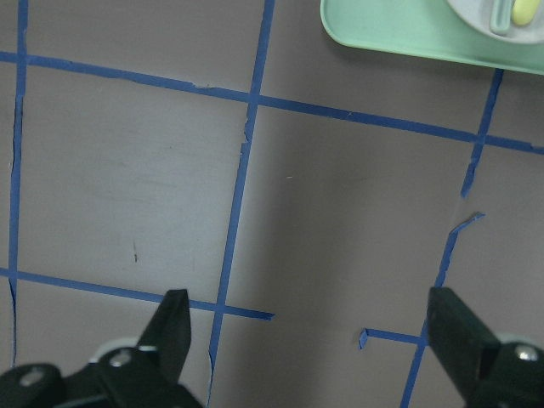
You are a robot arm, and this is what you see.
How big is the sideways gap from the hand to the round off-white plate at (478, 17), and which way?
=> Estimate: 17.6 cm right.
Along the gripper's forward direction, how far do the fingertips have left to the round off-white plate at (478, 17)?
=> Estimated 26.8 cm.
